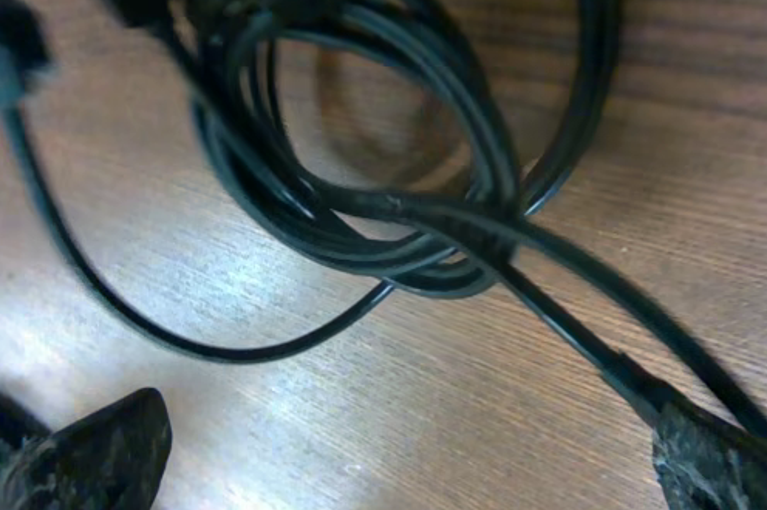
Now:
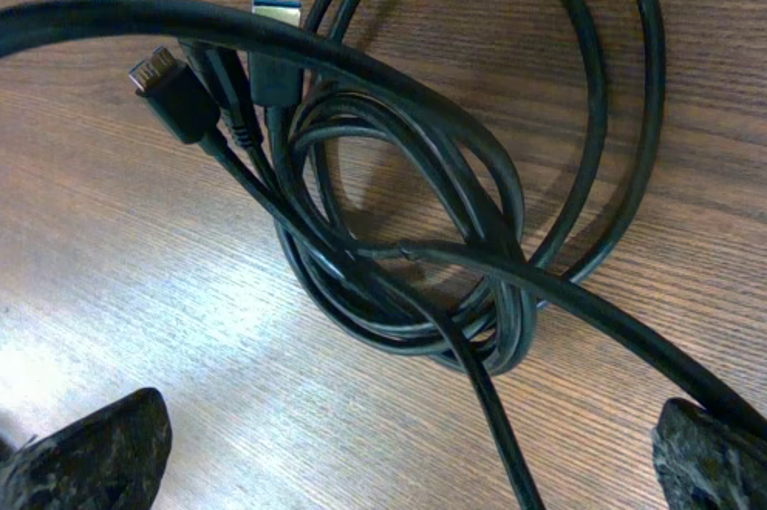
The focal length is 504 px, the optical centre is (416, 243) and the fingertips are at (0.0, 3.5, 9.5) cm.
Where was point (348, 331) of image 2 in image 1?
[349, 272]
